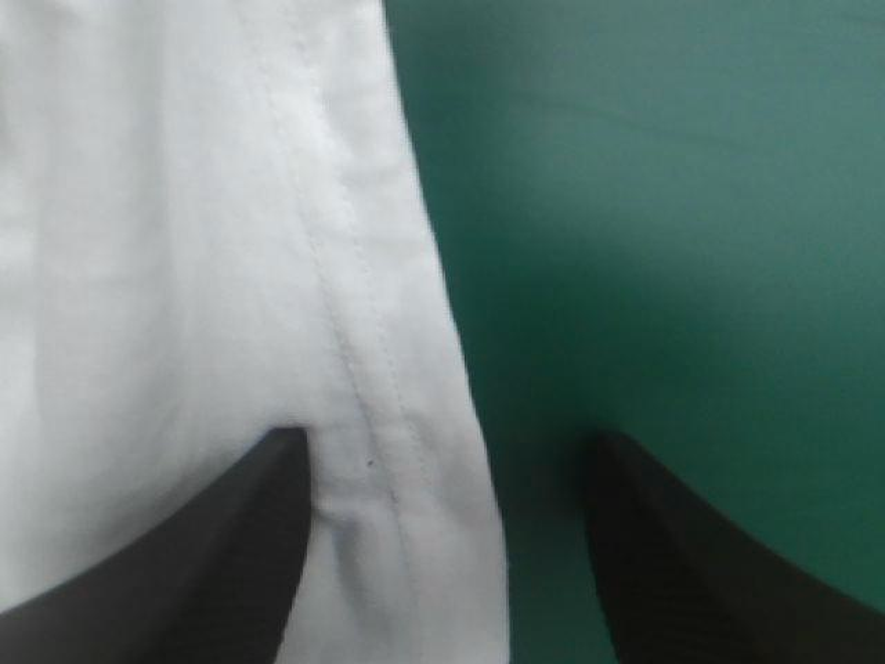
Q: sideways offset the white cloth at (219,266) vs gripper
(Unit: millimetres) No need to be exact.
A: left: 36
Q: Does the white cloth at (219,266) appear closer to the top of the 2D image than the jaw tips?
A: yes
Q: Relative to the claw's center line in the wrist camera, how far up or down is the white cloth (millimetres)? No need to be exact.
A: up: 41
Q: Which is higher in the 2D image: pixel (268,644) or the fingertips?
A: the fingertips
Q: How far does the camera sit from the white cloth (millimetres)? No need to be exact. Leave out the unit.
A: 107
